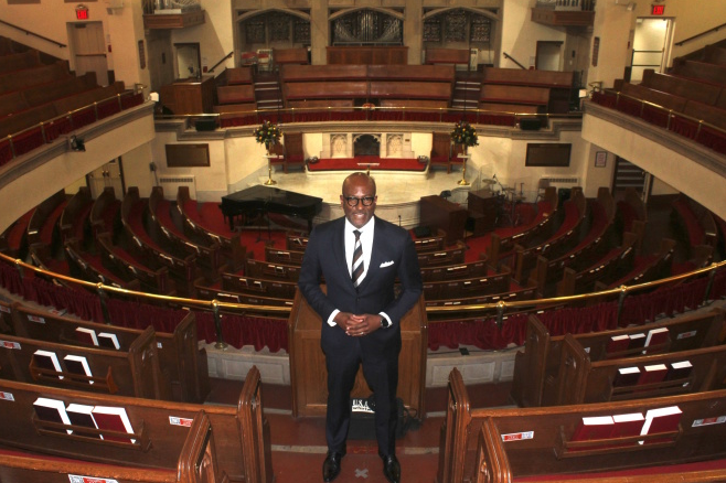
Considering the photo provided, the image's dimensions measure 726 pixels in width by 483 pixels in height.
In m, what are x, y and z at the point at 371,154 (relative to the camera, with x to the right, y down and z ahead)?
(0.23, -2.37, 16.77)

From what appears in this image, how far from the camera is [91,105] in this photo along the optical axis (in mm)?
11882

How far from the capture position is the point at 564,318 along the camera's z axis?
20.1ft

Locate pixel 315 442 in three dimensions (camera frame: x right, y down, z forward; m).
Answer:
(-0.34, 1.44, 4.40)

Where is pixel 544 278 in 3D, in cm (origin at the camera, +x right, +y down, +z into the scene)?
(274, 56, 931)

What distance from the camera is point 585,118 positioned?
47.1ft

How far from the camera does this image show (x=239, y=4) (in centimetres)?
1815

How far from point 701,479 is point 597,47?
13692mm

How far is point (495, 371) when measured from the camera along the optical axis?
214 inches

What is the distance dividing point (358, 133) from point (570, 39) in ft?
22.4

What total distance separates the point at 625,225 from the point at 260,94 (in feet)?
33.3

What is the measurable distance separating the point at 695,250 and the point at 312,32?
43.0 feet

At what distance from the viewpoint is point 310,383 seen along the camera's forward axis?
15.0 ft

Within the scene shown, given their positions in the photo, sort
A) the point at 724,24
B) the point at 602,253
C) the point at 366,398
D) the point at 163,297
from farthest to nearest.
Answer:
the point at 724,24 > the point at 602,253 > the point at 163,297 > the point at 366,398

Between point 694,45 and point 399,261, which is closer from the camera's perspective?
point 399,261

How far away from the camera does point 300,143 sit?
16393mm

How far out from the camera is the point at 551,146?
15.6 m

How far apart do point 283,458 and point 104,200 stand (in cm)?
1103

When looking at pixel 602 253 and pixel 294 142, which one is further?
pixel 294 142

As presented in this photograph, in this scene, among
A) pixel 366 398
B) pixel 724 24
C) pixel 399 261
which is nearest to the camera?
pixel 399 261

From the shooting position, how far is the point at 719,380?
14.1ft

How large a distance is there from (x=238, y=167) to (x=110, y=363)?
1254 centimetres

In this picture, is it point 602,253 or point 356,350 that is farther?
point 602,253
